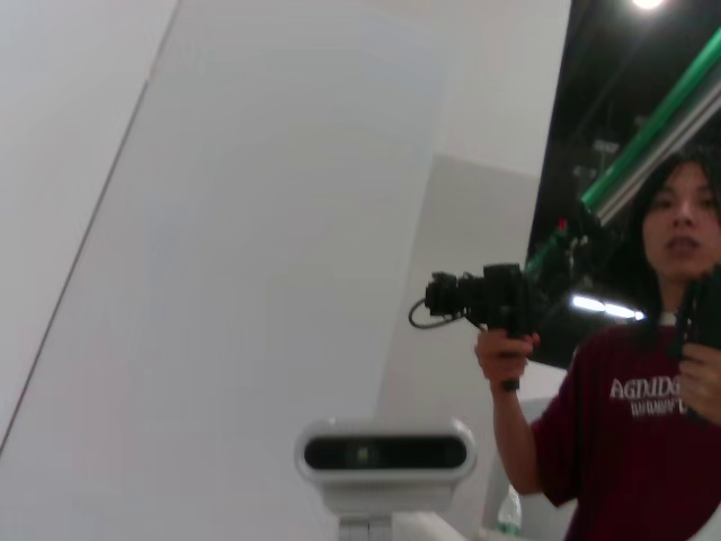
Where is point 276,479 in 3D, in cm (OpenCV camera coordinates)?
(-9.0, 24.3, 81.1)

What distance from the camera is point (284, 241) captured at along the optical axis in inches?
35.03

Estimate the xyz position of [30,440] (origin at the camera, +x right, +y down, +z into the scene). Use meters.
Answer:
(-0.359, 0.186, 0.773)

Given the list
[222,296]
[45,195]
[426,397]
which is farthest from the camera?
[426,397]

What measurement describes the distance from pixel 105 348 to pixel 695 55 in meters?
3.802

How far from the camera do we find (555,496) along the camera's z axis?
1154 millimetres

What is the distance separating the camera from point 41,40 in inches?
25.32

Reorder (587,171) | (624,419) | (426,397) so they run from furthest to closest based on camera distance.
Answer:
(587,171) > (426,397) > (624,419)

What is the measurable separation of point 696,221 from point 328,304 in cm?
60.5

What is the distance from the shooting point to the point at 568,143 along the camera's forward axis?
4.904 metres

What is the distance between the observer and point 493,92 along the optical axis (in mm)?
2041

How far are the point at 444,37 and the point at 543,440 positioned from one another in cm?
67.1

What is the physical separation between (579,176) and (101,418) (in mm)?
4781

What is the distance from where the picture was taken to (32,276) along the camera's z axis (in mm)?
740

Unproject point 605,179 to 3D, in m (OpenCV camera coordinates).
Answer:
(1.597, -0.595, 4.374)

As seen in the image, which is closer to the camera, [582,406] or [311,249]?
[311,249]

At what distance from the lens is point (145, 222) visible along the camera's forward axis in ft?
2.820

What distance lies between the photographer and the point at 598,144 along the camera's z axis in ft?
15.627

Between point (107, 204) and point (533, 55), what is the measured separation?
5.272 feet

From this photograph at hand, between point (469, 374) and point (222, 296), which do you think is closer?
point (222, 296)

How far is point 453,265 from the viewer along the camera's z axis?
75.44 inches

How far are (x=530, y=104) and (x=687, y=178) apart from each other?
1.022 m

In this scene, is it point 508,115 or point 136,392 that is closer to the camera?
point 136,392
